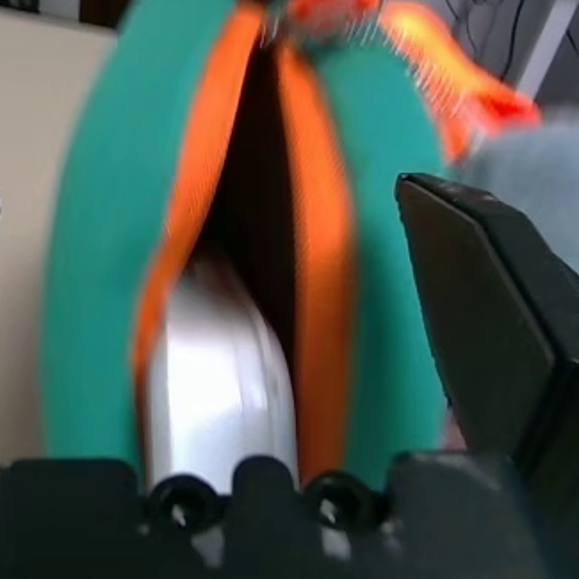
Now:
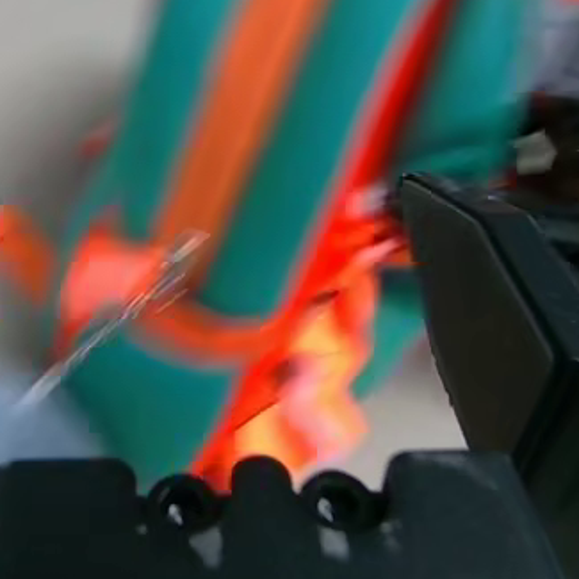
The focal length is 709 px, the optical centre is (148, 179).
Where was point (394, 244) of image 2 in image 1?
hidden
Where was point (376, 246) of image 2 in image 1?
hidden
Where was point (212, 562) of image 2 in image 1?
on the gripper
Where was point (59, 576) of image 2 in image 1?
on the gripper
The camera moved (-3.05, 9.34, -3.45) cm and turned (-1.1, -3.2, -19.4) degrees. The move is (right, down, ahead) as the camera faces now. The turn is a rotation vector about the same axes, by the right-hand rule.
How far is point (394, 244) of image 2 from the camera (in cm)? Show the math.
Same point in image 1: hidden, so can't triangulate
Estimated depth ≈ 26.2 cm
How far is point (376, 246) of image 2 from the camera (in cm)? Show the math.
Same point in image 1: hidden, so can't triangulate
Estimated depth ≈ 25.6 cm
